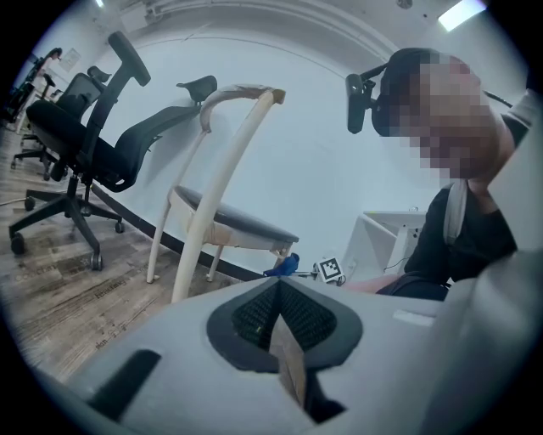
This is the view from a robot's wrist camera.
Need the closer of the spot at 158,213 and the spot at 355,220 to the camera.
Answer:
the spot at 158,213
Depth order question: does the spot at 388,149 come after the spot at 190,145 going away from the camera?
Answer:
yes
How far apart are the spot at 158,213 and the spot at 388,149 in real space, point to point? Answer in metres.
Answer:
2.076 m
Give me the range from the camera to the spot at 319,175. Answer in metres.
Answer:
0.850 m
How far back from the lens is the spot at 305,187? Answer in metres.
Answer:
0.836 m
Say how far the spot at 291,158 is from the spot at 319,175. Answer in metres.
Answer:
0.228 m
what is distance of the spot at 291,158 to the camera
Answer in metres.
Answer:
0.818 m
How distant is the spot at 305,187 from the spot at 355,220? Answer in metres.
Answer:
0.480 m
